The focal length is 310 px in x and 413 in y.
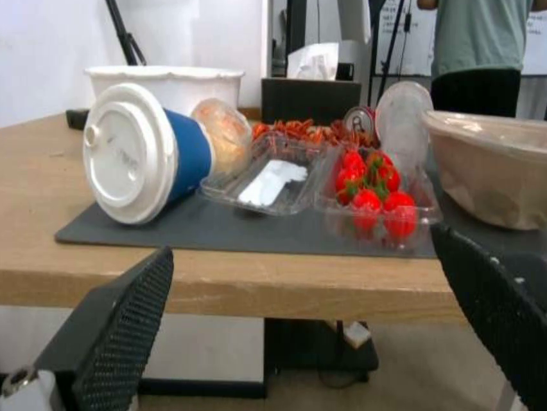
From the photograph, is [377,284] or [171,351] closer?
[377,284]

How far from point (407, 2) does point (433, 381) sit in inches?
80.61

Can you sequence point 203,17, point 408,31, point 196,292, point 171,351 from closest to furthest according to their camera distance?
point 196,292
point 203,17
point 171,351
point 408,31

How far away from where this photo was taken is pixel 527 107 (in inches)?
112.78

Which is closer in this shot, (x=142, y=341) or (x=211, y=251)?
(x=142, y=341)

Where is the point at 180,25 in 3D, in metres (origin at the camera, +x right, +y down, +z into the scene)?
(-0.225, -0.325, 0.764)

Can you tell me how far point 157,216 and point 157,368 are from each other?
2.910ft

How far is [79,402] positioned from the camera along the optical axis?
0.065 m

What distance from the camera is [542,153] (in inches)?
8.59

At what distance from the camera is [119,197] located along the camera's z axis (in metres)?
0.252

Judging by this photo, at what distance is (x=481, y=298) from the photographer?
0.289 ft

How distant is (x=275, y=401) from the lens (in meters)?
1.045

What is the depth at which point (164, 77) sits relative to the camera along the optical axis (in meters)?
0.372

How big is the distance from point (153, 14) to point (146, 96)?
61.1 centimetres

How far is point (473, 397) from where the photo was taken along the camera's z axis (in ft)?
3.603

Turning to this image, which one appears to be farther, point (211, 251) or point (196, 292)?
point (211, 251)

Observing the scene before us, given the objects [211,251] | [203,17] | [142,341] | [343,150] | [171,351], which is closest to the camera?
[142,341]

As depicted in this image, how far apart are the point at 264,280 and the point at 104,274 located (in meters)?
0.109

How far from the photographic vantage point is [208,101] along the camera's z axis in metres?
0.376

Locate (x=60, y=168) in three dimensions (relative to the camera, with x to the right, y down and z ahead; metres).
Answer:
(-0.270, -0.035, 0.397)

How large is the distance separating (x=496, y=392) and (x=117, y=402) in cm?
142.9

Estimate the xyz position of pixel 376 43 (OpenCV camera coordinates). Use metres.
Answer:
(0.776, -0.908, 2.369)

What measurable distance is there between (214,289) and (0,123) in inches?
37.36
